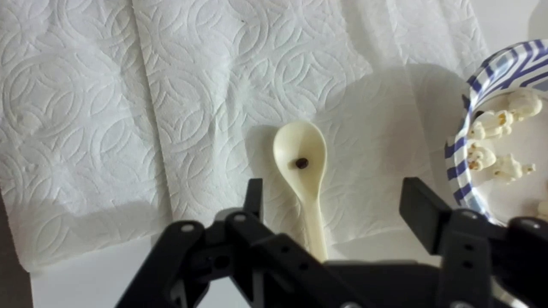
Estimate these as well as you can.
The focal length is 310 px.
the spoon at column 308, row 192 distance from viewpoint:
22 centimetres
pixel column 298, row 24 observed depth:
23 centimetres
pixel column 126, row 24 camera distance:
23 centimetres
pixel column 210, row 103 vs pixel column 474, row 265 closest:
pixel column 474, row 265
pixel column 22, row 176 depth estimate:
21 centimetres
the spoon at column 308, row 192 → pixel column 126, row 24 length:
18 centimetres
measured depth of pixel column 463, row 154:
19 centimetres
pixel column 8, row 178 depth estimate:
21 centimetres
